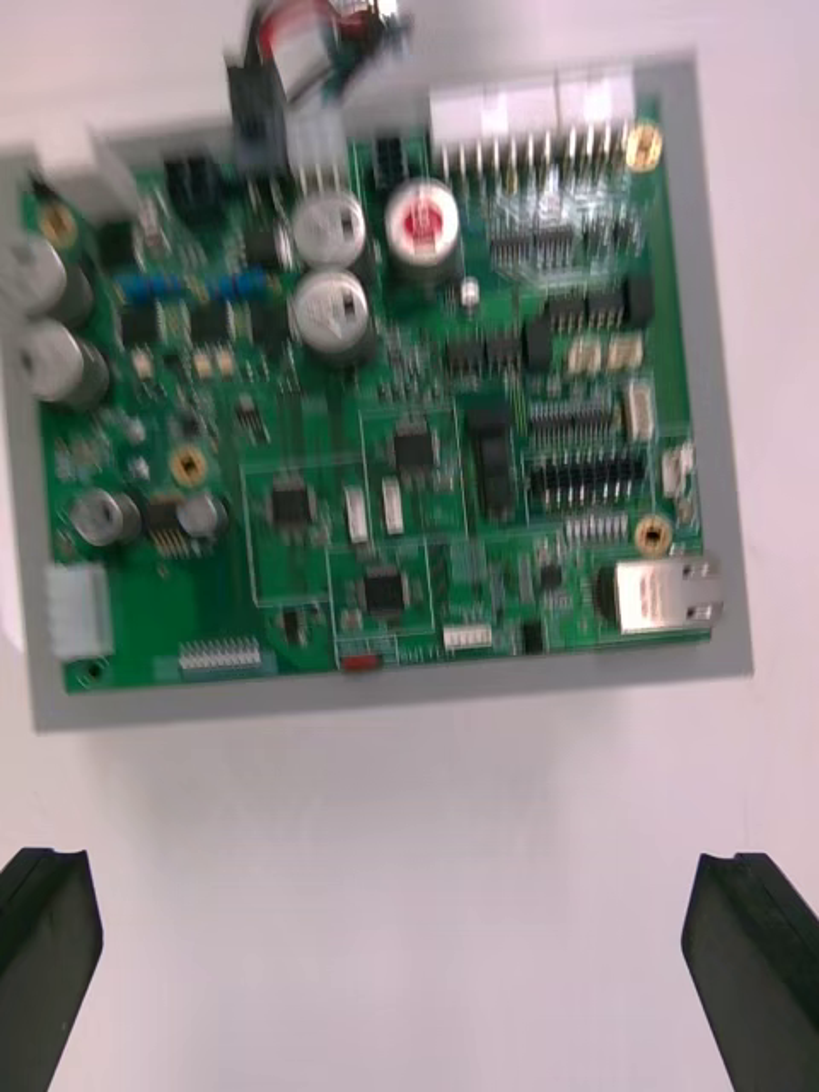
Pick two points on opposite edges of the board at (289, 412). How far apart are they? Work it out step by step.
True size ≈ 17.0 cm
Edges: (42, 436), (684, 374)
Size in the image = √((684 - 42)² + (436 - 374)²) = 645 px
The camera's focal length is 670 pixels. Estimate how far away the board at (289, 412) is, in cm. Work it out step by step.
Depth = focal length × true size / size in the image = 670 × 17.0 / 645 = 17.7 cm
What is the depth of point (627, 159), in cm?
16.9
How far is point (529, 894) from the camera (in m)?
0.323
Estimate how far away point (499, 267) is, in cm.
17.2
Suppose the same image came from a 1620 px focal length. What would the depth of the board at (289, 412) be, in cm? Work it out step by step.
Depth = focal length × true size / size in the image = 1620 × 17.0 / 645 = 42.7 cm
